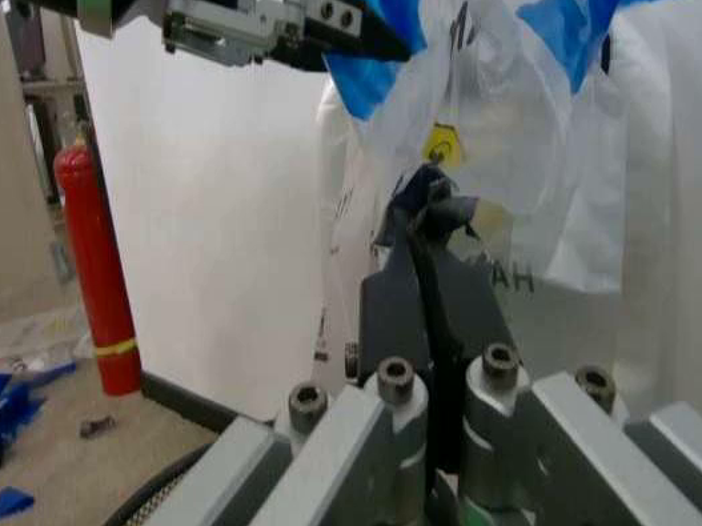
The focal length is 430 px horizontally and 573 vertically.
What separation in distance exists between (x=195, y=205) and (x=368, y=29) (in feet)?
1.96

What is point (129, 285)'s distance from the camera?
943 mm

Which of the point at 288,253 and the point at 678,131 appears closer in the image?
the point at 678,131

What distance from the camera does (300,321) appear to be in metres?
0.64

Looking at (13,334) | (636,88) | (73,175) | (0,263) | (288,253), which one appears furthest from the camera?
(0,263)

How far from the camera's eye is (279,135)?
0.59 meters

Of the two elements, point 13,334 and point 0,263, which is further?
point 0,263

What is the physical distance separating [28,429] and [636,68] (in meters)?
1.16

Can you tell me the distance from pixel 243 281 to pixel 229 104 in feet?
0.68

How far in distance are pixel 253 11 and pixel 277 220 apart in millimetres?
446

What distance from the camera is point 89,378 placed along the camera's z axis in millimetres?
1104

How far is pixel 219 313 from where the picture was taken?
2.500ft

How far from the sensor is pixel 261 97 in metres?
0.60

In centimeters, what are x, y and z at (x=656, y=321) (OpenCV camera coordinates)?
(24.8, 3.6, 33.9)

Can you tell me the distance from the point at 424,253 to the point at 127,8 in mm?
151

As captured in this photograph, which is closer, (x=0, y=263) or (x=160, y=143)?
(x=160, y=143)

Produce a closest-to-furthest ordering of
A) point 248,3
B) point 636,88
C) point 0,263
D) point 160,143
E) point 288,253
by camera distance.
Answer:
point 248,3 < point 636,88 < point 288,253 < point 160,143 < point 0,263

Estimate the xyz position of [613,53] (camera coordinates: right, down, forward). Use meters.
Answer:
(0.204, -0.122, 0.322)

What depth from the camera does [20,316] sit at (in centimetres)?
160.5

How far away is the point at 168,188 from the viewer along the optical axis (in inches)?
30.57

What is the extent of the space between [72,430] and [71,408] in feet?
0.33

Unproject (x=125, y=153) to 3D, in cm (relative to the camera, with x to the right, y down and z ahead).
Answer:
(-42.7, -15.7, 83.9)

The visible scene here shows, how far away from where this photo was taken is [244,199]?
2.169ft
